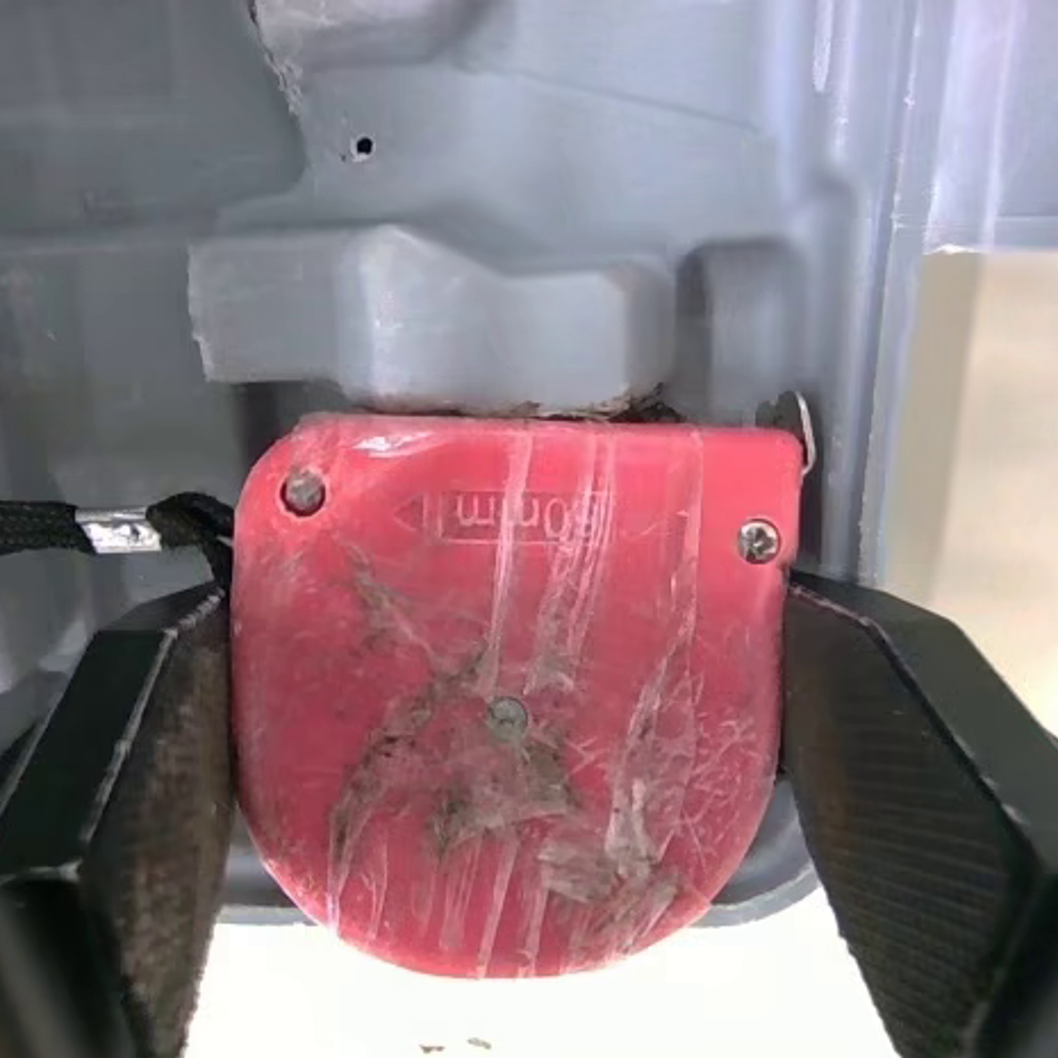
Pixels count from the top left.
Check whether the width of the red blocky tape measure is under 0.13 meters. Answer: Yes.
